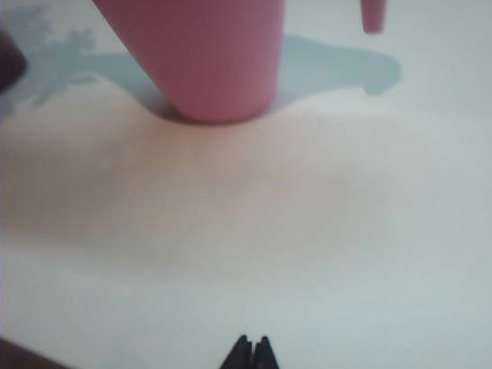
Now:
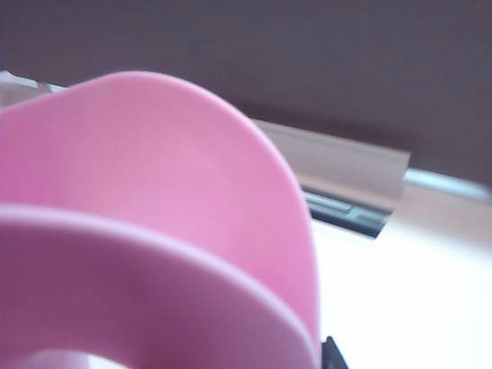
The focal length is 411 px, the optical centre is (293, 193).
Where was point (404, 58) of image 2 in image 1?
out of view
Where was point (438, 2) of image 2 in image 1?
out of view
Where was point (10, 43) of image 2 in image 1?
out of view
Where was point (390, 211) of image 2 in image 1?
out of view
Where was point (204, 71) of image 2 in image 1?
out of view
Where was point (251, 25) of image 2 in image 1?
out of view
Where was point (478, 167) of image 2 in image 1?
out of view
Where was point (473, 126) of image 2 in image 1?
out of view
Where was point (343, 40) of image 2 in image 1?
out of view
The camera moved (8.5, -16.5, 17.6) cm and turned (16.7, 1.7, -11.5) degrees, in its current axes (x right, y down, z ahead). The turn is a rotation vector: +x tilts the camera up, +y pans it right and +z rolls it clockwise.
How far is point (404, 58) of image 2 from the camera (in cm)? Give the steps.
In image 1: out of view, so can't triangulate
Depth ~ 44.1 cm
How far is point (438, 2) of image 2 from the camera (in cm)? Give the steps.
In image 1: out of view, so can't triangulate
Depth ~ 40.1 cm
